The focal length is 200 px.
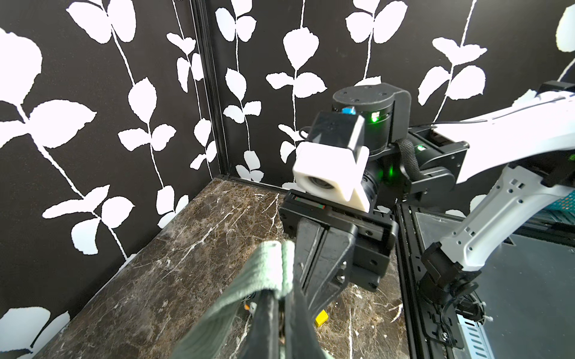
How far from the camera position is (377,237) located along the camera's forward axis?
0.520 ft

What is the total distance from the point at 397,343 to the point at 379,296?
0.292 ft

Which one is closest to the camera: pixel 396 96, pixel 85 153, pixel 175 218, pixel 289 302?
pixel 289 302

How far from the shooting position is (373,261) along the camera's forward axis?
164 millimetres

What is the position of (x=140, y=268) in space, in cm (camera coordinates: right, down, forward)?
(-38.3, 23.9, 54.3)

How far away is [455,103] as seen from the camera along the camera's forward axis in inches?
21.92

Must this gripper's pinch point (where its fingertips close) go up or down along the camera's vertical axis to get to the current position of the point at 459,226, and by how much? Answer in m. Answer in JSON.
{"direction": "down", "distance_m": 0.048}

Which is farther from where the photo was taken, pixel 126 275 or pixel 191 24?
pixel 191 24

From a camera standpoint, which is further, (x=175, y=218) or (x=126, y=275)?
(x=175, y=218)

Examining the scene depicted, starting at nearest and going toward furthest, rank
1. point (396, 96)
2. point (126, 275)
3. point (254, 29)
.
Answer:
point (396, 96) < point (126, 275) < point (254, 29)

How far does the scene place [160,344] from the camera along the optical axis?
0.415 m

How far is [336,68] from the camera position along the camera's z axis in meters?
0.606

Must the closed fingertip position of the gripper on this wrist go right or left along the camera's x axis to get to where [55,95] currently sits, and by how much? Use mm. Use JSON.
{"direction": "left", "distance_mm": 417}

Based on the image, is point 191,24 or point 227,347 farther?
point 191,24

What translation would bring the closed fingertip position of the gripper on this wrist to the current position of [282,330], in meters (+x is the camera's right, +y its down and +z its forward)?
(0.000, 0.000, -0.025)

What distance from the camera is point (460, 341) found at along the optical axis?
0.423 m

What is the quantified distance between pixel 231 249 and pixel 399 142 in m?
0.535

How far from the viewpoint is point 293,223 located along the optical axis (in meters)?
0.181

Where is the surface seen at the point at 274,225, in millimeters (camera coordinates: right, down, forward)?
(-28, 161, 671)

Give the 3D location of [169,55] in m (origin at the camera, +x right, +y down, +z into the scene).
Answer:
(-0.324, -0.319, 0.577)

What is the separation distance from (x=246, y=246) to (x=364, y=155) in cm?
54.3

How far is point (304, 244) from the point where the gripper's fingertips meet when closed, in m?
0.063

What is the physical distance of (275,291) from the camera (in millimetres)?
82

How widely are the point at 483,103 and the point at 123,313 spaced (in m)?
1.020

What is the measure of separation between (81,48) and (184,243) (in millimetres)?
489

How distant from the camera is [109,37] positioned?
43.1 cm

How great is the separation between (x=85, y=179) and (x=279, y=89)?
1.855 feet
